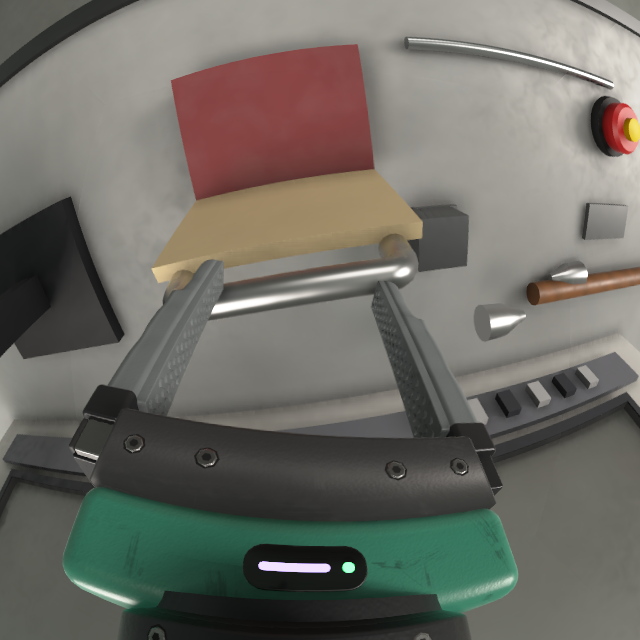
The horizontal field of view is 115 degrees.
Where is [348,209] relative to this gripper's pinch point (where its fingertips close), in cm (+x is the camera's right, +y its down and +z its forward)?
(3.1, -5.8, 4.7)

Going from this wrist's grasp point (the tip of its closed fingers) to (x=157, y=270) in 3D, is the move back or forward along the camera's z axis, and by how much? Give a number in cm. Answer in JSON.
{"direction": "forward", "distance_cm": 2.6}

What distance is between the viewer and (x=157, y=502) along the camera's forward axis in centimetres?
4.3

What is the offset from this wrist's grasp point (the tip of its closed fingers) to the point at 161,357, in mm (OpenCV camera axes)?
(-38, 31, -78)

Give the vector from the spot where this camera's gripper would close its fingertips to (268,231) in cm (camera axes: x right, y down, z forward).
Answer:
(-2.3, -3.9, 3.6)

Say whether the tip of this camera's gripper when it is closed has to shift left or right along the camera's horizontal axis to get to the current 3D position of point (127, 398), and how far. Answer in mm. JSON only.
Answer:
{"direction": "left", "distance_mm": 38}

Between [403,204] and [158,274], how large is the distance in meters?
0.18

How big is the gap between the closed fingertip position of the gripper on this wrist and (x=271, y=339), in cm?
28.7

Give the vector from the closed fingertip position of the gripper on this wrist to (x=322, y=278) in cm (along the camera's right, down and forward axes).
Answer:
(1.2, -0.3, 0.1)

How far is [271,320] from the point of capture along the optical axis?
0.43 meters

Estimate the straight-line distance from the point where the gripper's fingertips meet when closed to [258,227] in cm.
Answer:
7.0

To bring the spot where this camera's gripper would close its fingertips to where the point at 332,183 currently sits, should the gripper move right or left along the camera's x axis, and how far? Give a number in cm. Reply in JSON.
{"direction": "right", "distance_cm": 2.2}

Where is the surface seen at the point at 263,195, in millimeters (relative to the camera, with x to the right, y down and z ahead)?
(-50, -109, 263)

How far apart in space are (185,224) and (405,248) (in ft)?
0.58

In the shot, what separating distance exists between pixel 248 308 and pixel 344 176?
175mm

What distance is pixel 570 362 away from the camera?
1.552 ft

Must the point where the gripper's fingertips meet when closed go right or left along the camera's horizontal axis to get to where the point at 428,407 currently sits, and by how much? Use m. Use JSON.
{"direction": "right", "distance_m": 0.045}

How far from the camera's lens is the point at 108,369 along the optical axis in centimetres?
45.6

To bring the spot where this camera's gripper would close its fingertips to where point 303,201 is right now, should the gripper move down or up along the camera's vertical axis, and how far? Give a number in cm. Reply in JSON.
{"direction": "up", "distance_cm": 7.3}

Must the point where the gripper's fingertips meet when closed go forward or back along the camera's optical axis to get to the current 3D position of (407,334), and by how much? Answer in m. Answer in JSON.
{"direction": "back", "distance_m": 0.043}
